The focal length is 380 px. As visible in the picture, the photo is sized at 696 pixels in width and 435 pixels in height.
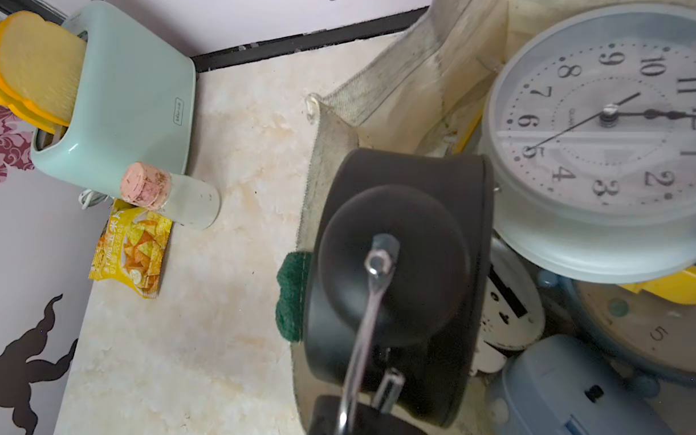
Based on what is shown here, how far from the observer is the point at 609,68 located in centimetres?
17.1

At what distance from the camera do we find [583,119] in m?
0.17

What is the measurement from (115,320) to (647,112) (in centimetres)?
67.3

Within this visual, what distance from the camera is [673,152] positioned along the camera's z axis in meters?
0.15

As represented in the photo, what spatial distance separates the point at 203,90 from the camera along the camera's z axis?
0.62 meters

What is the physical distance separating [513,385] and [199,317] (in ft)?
1.35

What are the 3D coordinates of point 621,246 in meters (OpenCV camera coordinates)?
(0.111, 0.011, 0.159)

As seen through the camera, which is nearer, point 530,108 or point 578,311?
point 530,108

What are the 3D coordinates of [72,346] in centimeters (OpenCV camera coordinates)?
(-49.2, 21.5, 67.1)

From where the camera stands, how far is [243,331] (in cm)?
46.2

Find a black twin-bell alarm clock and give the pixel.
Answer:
(398, 281)

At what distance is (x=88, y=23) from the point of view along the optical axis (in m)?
0.48

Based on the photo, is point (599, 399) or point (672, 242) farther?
point (599, 399)

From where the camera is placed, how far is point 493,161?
7.07 inches

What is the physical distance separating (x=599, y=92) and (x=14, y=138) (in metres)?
0.76

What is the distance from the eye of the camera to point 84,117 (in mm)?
445

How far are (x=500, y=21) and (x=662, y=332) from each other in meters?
0.18
